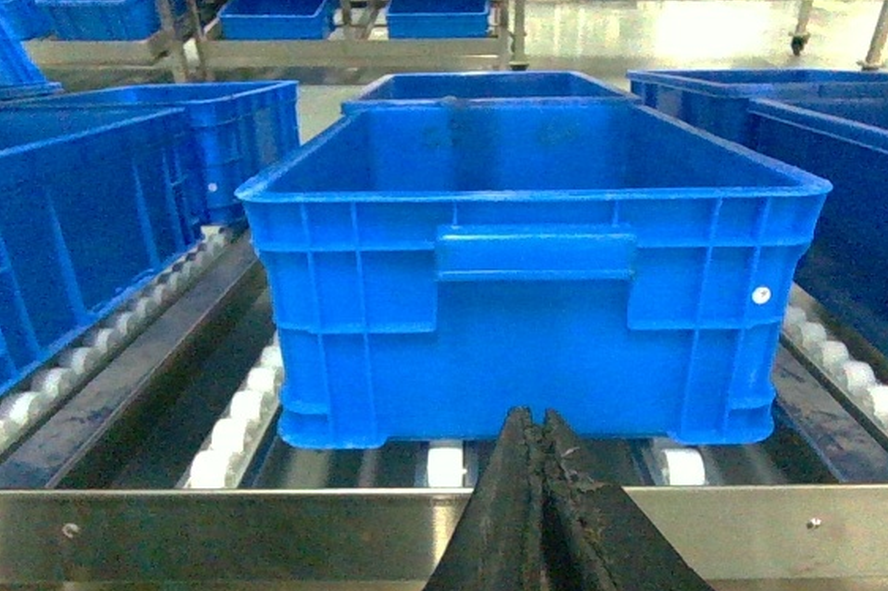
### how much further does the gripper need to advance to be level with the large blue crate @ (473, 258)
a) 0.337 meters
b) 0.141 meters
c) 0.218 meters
c) 0.218 meters

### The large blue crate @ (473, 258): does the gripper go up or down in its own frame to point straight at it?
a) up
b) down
b) down

